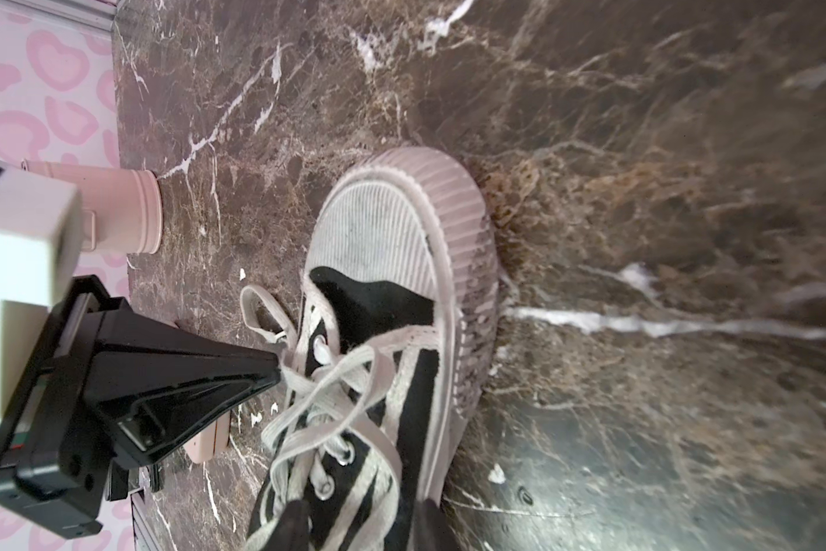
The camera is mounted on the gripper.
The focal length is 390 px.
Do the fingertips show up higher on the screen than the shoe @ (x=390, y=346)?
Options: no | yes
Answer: no
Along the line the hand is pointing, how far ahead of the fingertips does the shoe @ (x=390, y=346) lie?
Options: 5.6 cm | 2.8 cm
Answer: 5.6 cm
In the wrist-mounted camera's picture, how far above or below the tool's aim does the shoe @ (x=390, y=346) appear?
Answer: 1.0 cm up
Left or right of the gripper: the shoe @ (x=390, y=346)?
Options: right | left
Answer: right
